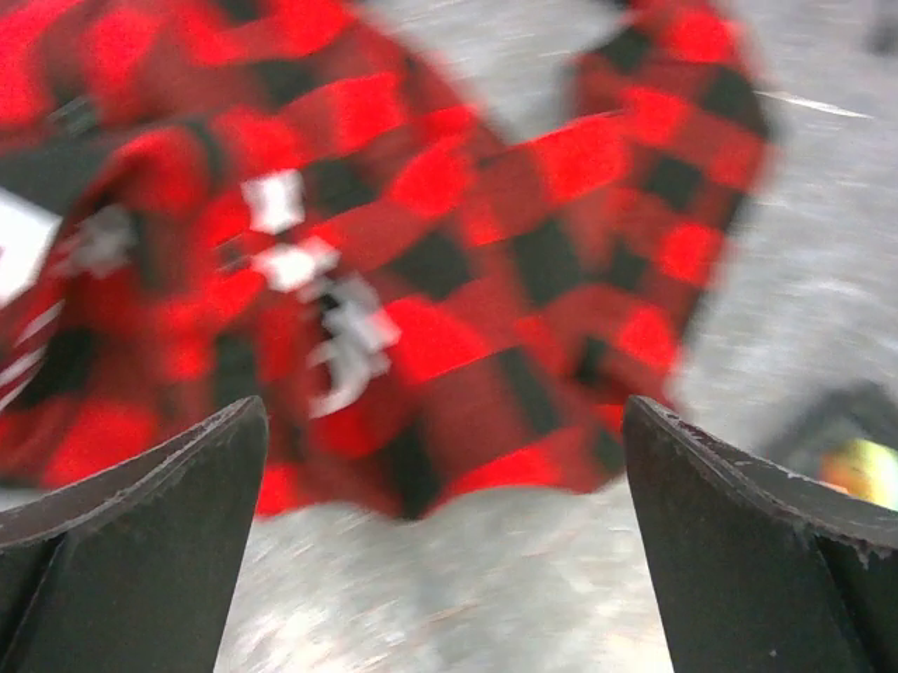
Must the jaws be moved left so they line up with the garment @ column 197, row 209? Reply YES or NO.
YES.
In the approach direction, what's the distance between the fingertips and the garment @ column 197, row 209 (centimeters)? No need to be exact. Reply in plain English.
Projected onto the approach axis, the distance from the fingertips to the garment @ column 197, row 209 comes to 10cm.
